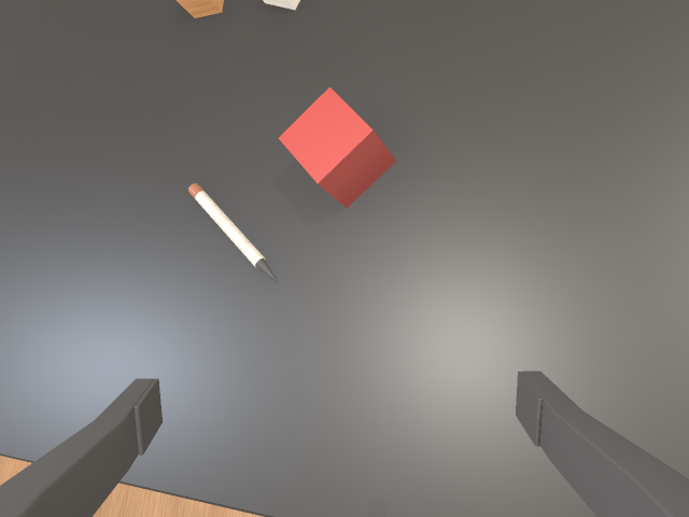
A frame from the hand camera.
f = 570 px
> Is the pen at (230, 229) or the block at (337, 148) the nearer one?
That's the block.
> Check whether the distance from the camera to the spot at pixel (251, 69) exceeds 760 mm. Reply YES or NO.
NO
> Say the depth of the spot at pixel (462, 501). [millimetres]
Its depth is about 332 mm.
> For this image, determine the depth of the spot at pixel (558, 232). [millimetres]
That's 348 mm.
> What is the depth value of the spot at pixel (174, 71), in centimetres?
It's 51.4 cm away.
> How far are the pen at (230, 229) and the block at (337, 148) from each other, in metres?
About 0.116 m apart.
